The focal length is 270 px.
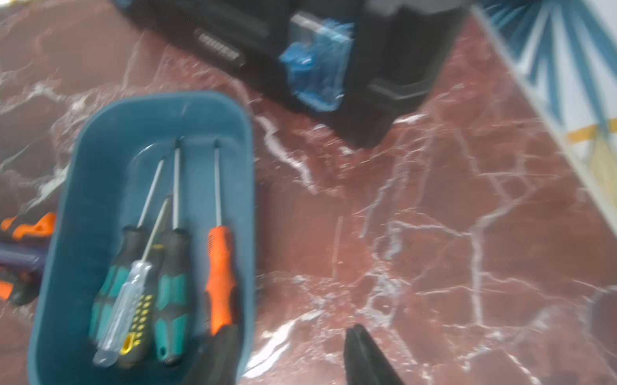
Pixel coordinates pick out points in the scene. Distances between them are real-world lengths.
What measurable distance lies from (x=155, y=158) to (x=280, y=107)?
0.511ft

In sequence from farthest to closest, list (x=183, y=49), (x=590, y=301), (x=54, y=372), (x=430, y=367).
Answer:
1. (x=183, y=49)
2. (x=590, y=301)
3. (x=430, y=367)
4. (x=54, y=372)

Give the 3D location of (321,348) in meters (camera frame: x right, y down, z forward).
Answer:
(0.010, 0.134, 0.249)

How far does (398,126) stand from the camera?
0.317 meters

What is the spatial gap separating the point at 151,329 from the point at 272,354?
0.358 ft

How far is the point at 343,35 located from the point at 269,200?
16.6 cm

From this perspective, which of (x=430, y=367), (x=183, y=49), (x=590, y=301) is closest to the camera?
(x=430, y=367)

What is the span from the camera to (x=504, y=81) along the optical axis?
33.7 cm

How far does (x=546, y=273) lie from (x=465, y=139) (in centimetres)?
14.4

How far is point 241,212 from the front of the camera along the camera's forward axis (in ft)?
0.912

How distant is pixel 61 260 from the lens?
20.7 centimetres

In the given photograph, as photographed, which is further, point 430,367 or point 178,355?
point 430,367

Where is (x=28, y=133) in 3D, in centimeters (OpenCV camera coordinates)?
(-34.8, -6.8, 30.4)

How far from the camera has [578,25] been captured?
32.5 centimetres

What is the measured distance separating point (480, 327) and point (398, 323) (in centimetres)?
7.4

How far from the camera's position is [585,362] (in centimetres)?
25.3

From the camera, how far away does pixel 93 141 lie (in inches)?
9.53

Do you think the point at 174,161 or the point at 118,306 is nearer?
the point at 118,306

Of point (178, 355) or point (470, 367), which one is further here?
point (470, 367)

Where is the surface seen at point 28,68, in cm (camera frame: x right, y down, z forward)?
(-38.2, -15.7, 33.2)

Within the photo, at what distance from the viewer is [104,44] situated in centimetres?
34.5

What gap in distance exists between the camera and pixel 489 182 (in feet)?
0.983

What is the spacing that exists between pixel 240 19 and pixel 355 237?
21.5 centimetres
